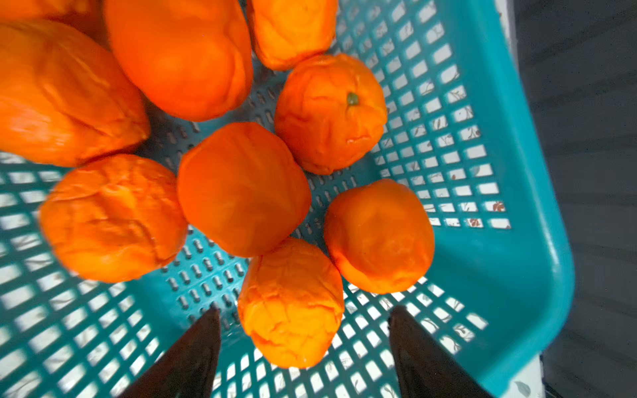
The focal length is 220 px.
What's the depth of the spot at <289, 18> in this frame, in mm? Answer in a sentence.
Looking through the camera, the spot at <289, 18> is about 122 mm away.
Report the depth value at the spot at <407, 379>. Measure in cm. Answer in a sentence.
Along the camera's viewing axis, the spot at <407, 379> is 8 cm out.
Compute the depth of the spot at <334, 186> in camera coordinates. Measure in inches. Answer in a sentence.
From the viewpoint of this photo, the spot at <334, 186> is 8 in away.
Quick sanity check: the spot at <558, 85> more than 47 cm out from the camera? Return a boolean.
False
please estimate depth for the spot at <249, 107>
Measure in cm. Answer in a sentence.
From the lens, the spot at <249, 107> is about 18 cm away.
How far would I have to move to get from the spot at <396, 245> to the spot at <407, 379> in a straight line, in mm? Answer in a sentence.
A straight line from the spot at <396, 245> to the spot at <407, 379> would be 63 mm long.
